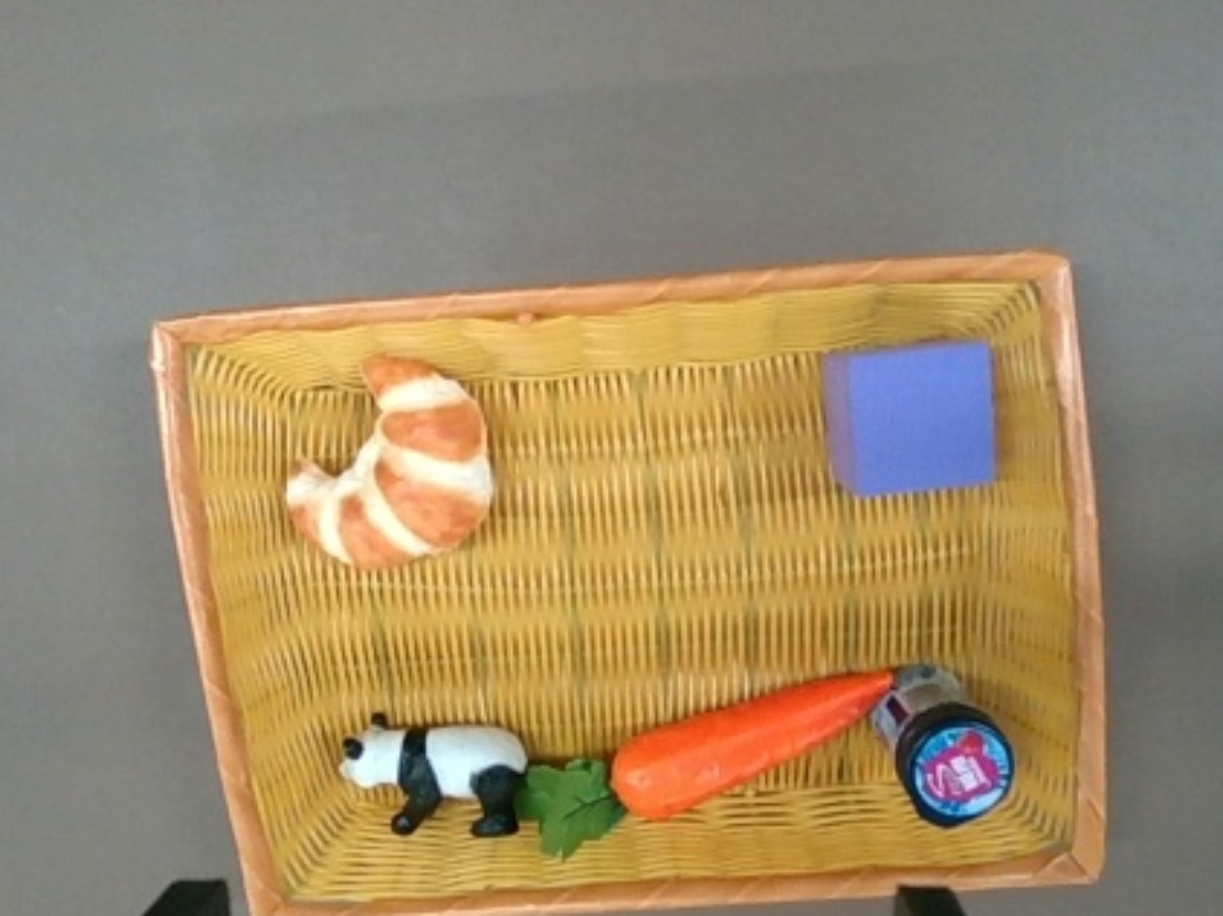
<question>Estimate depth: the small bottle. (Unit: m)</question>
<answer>0.476 metres</answer>
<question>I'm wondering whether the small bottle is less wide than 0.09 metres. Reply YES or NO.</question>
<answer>YES</answer>
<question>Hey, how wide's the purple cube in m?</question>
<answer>0.071 metres</answer>
